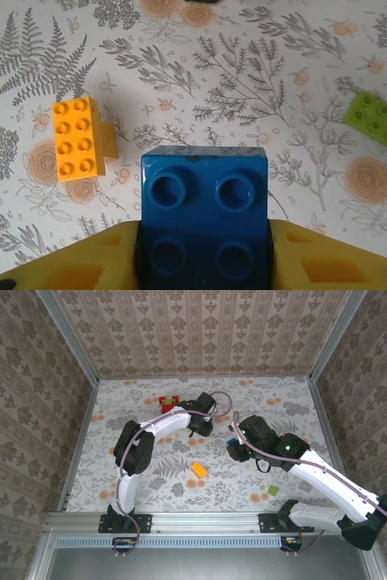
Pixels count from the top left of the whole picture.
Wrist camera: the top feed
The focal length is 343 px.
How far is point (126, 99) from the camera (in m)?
0.329
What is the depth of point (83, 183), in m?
0.316
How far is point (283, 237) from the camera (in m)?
0.080
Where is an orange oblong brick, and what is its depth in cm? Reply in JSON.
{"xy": [77, 137], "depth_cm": 26.5}
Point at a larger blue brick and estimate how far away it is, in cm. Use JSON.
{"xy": [205, 197], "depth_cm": 8.3}
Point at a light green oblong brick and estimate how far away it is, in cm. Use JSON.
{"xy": [384, 121], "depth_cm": 29.5}
